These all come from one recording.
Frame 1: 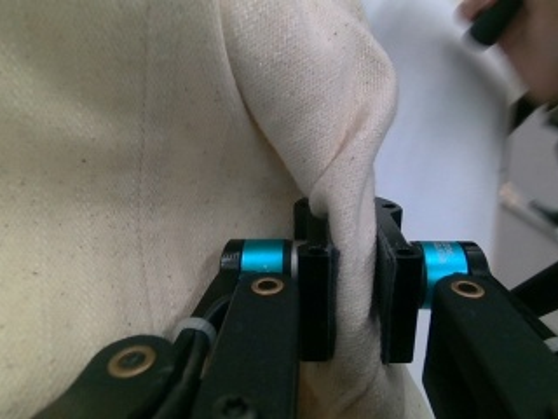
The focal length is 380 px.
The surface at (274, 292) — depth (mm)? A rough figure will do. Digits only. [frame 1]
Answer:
71
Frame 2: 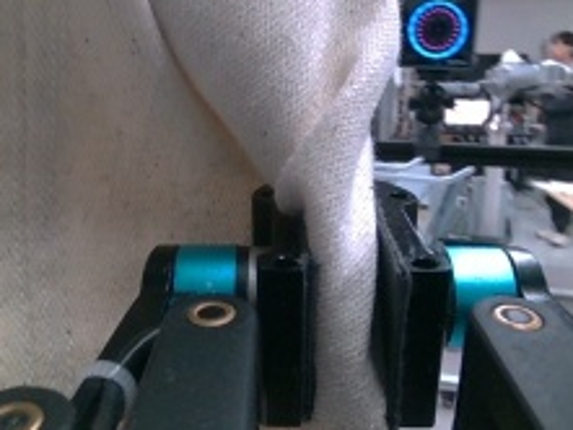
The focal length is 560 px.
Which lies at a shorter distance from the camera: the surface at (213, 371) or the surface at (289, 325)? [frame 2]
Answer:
surface at (213, 371)
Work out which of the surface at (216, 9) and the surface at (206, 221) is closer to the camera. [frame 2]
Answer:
surface at (216, 9)
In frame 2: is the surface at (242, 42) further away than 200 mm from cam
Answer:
No.
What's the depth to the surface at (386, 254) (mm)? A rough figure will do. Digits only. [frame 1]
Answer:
84
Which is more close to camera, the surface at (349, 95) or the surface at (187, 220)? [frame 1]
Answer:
surface at (349, 95)
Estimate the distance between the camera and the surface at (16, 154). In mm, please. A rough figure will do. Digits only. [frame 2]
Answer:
130
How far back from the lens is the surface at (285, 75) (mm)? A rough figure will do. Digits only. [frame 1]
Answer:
92
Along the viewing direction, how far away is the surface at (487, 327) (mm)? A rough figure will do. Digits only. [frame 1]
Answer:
59
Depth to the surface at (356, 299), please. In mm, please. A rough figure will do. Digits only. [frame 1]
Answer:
87
